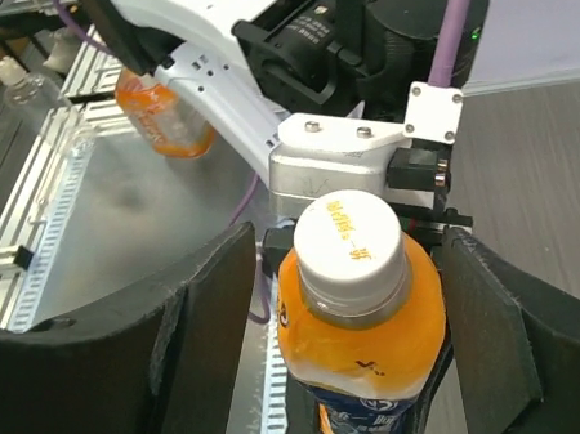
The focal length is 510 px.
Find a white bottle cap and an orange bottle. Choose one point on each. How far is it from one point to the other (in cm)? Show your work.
White bottle cap: pixel (348, 245), depth: about 13.1 cm
Orange bottle: pixel (177, 132), depth: about 73.5 cm
Offset in the image plane: about 27.0 cm
Depth offset = 73.5 - 13.1 = 60.4 cm
Distance = sqrt(offset in the image plane^2 + depth offset^2) = sqrt(27.0^2 + 60.4^2) = 66.2 cm
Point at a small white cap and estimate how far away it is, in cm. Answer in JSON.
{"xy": [8, 70], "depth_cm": 70.8}
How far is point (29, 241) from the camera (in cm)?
75.5
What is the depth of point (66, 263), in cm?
72.4
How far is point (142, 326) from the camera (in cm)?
7.2
